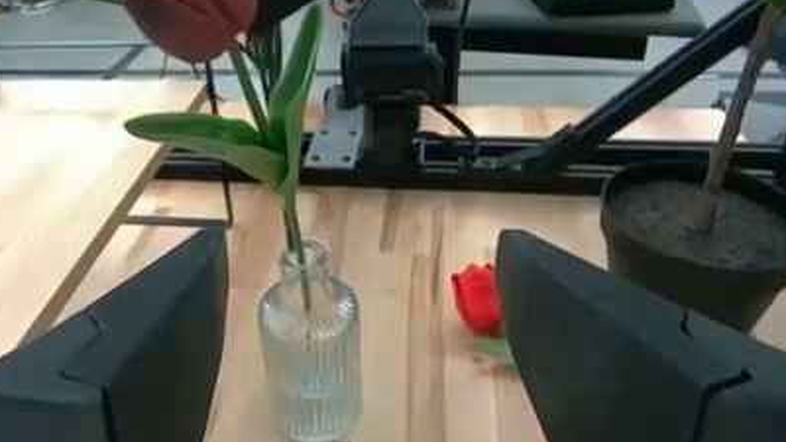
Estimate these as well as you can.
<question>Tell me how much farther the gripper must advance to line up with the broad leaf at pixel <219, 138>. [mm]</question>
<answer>about 140 mm</answer>
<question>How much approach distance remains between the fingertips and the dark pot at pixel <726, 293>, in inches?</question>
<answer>about 8.8 in</answer>
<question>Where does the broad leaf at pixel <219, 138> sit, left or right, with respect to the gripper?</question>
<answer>left</answer>
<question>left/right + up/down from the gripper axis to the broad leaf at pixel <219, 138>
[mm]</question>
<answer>left by 45 mm; down by 28 mm</answer>
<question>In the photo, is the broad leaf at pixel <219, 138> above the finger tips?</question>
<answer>yes</answer>
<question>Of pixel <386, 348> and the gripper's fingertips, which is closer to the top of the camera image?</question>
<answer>the gripper's fingertips</answer>
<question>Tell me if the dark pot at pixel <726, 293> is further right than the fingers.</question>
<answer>yes</answer>
